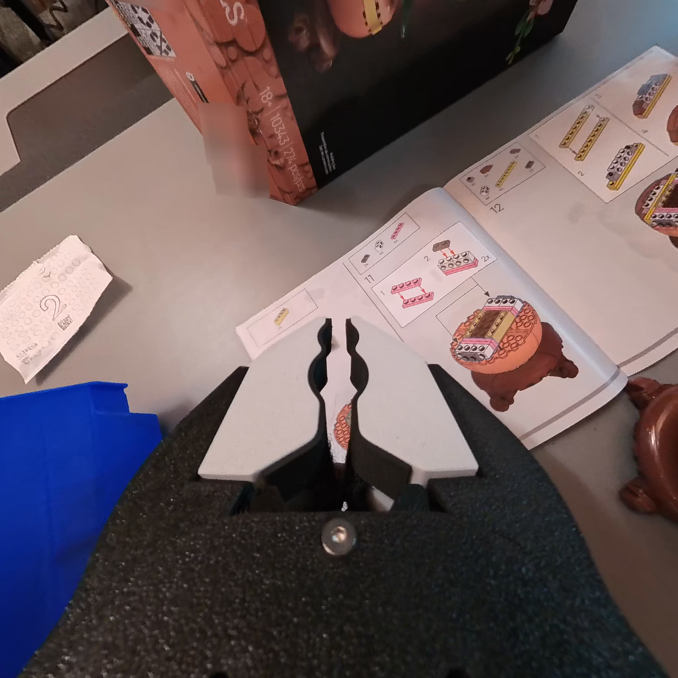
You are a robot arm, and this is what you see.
The range from the camera to the spot at (572,37) is 23 centimetres.
In camera coordinates, the spot at (45,316) has a depth of 24 centimetres.
Seen from the camera, the spot at (577,478) lies further off than the spot at (338,571) by about 12 centimetres.
The range from the camera to the spot at (652,220) is 19 centimetres.
